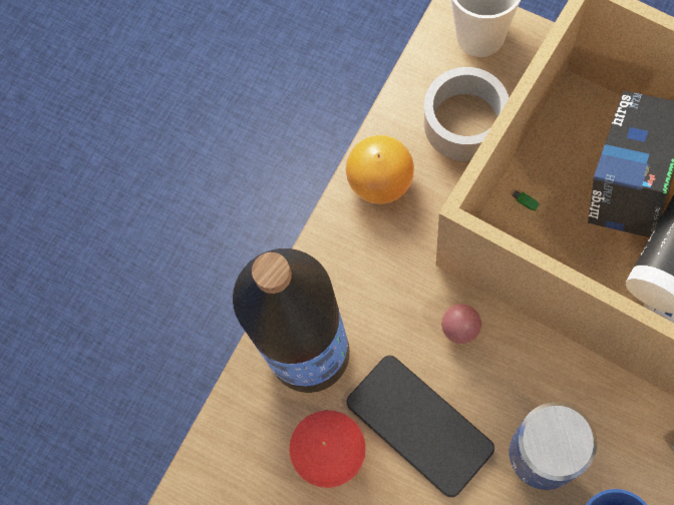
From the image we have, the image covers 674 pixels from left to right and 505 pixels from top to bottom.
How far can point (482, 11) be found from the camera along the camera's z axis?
1.206 meters

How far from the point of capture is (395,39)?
192.2 cm

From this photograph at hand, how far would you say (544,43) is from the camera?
1011 mm

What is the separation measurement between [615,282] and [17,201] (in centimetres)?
118.5

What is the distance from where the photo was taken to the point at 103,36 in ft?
6.463

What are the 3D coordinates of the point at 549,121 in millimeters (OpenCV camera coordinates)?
(245, -151, 1165)

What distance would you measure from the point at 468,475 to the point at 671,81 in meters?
0.475

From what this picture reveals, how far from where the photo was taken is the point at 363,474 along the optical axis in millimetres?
1062

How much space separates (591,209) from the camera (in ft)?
3.303

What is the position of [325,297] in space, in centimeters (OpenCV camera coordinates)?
(-1.0, 3.8, 87.1)

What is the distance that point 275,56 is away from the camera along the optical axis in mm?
1930

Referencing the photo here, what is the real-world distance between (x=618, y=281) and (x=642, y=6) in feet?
0.962

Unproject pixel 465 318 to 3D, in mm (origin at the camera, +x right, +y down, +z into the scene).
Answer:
(135, 69, 1061)

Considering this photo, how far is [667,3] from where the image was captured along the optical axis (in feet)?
6.247

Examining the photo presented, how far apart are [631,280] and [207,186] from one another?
1050mm

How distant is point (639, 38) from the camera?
1.049 m
